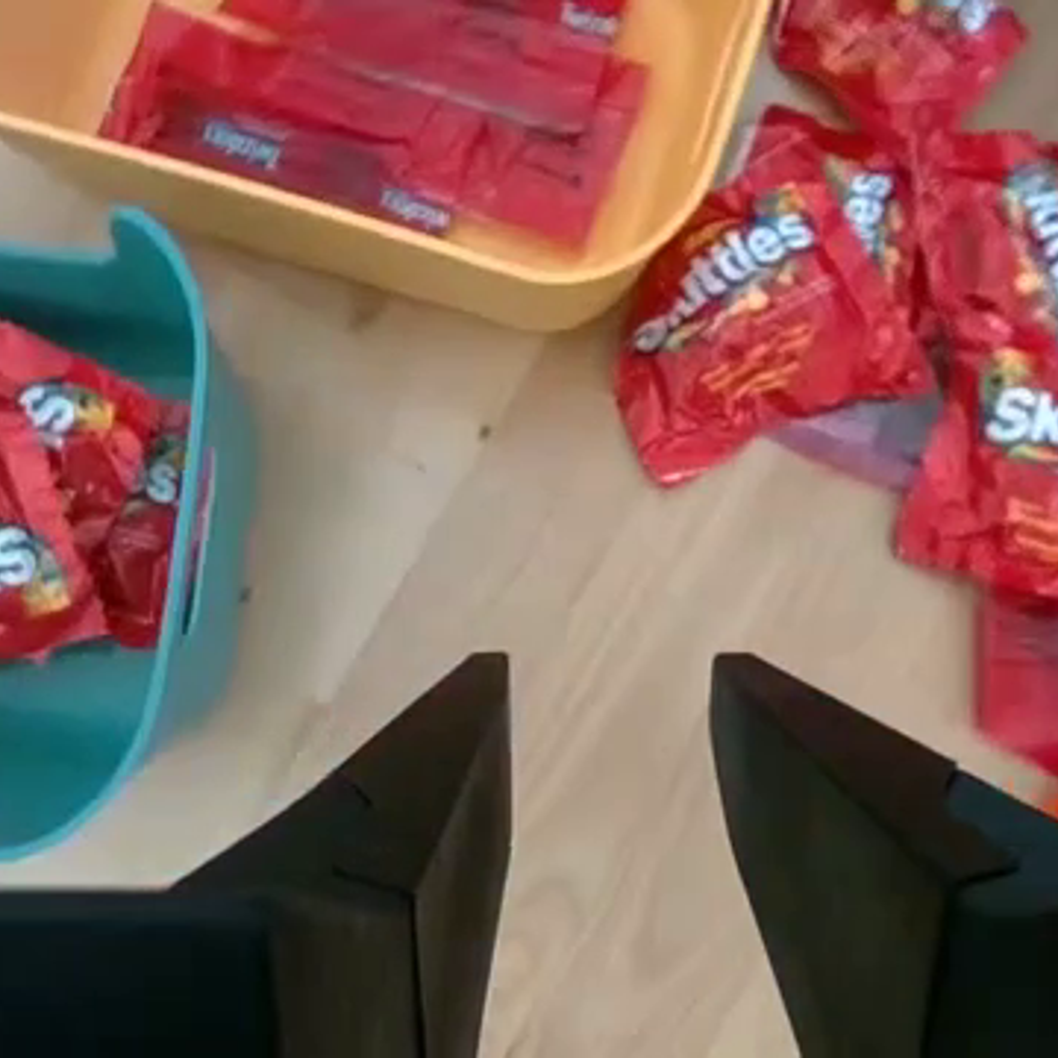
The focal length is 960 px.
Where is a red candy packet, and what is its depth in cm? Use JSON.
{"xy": [909, 57], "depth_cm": 27.8}
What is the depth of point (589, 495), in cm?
27.9
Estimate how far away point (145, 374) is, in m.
0.280
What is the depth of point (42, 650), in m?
0.255
